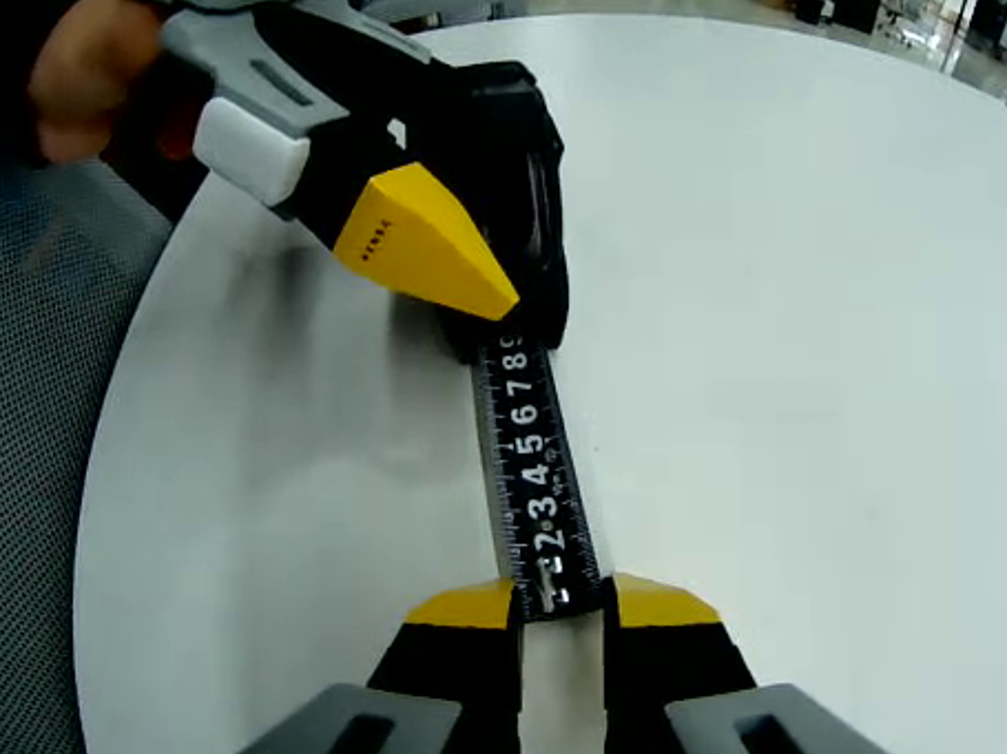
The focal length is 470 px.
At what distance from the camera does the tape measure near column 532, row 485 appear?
126 millimetres
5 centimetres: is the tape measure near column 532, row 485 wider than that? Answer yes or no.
No
